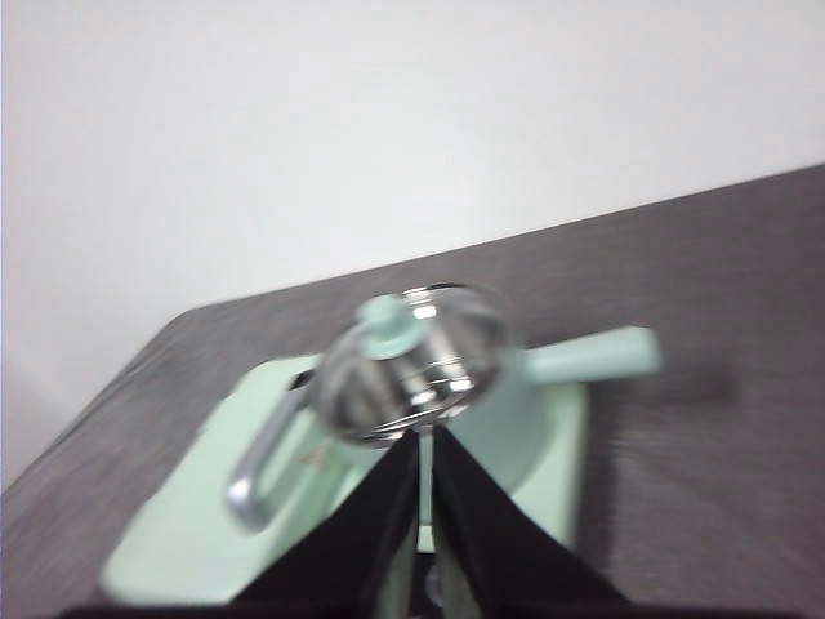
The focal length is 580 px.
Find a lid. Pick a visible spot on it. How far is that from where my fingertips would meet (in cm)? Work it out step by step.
Where the fingertips would meet: at (427, 447), depth ~ 12.3 cm
Lid: at (422, 351), depth ~ 40.3 cm
Ahead = object depth - fingertip depth = 40.3 - 12.3 = 28.0 cm
Right of the fingertips ~ -0.2 cm
Down from the fingertips ~ 0.1 cm
Total distance = sqrt(ahead**2 + right**2 + down**2) = sqrt(28.0**2 + (-0.2)**2 + 0.1**2) = 28.0 cm
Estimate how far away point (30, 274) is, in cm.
120.9
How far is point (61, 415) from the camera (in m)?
1.457
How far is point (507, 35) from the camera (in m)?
0.655
